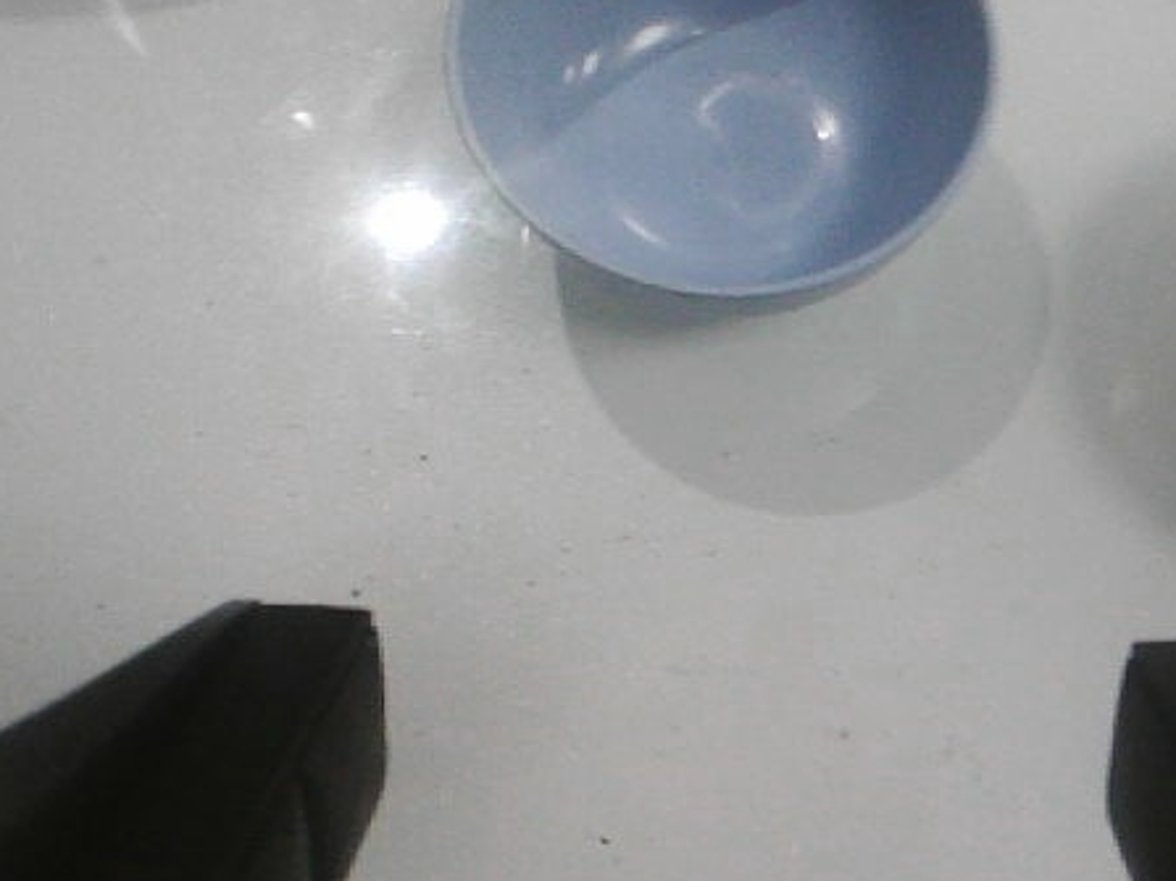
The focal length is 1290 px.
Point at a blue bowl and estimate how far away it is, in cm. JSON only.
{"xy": [722, 53], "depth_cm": 37.4}
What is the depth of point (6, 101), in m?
0.373
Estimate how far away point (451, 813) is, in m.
0.311
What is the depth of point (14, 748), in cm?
8.3
